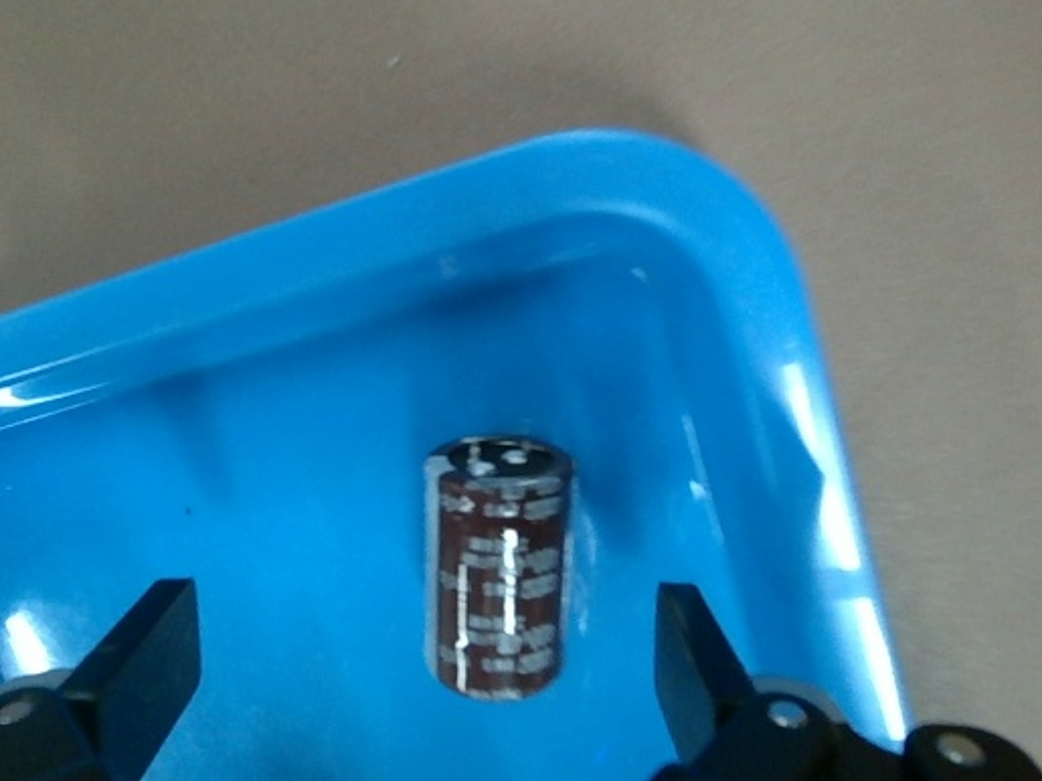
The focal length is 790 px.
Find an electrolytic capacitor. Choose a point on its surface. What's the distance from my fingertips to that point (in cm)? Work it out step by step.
Where the fingertips would meet: at (426, 626), depth ~ 16.4 cm
Electrolytic capacitor: at (498, 565), depth ~ 15.0 cm
Forward = object depth - fingertip depth = 15.0 - 16.4 = -1.4 cm
Right of the fingertips ~ 1.5 cm
Down from the fingertips ~ -1.7 cm
Straight-line distance = sqrt(forward**2 + right**2 + down**2) = sqrt((-1.4)**2 + 1.5**2 + (-1.7)**2) = 2.7 cm
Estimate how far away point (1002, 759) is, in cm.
9.4
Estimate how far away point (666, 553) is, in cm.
17.3
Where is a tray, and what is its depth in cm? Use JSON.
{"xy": [753, 272], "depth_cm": 12.9}
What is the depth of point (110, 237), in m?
0.185
